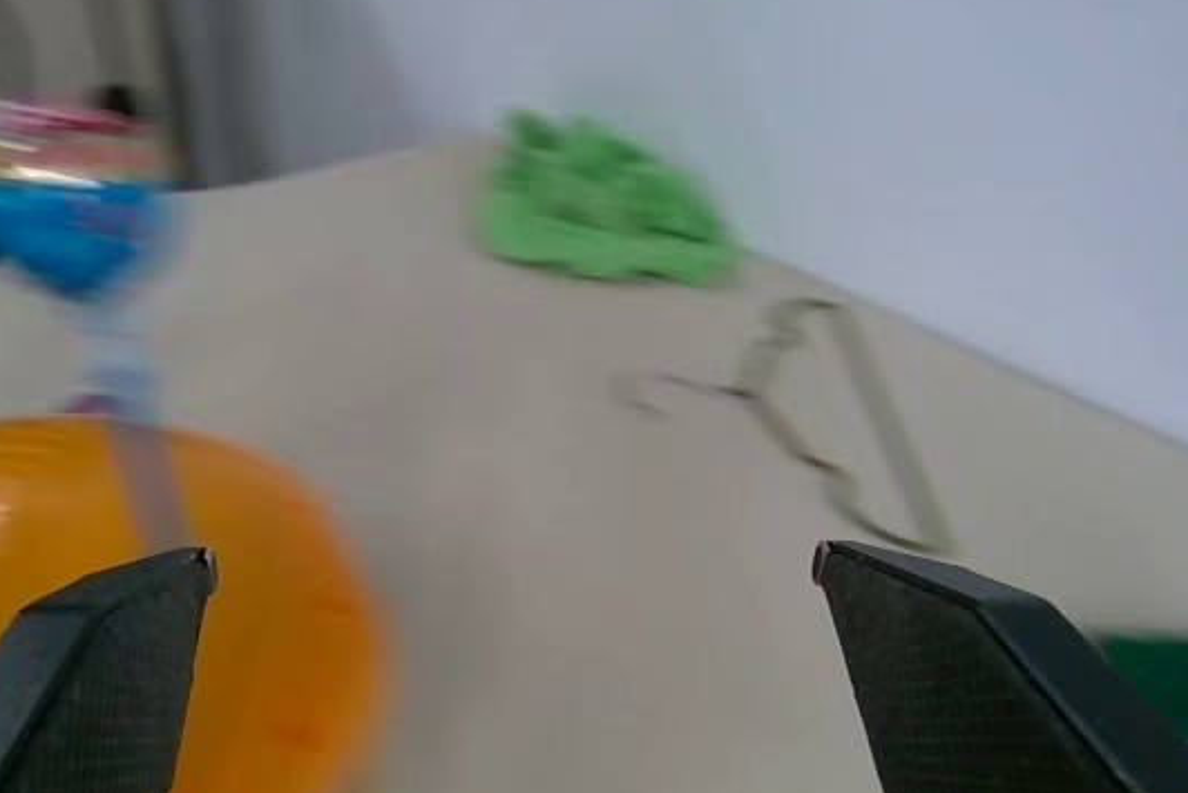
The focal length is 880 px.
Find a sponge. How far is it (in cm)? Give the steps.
Location: (575, 199)
Edges: (486, 176), (728, 230)
Apparent size = √((728 − 486)² + (230 − 176)²) = 248 px
True size ≈ 20.3 cm
Distance = focal length × true size / apparent size = 880 × 20.3 / 248 = 72.0 cm
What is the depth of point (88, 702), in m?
0.071
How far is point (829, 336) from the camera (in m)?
0.580
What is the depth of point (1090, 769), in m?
0.061
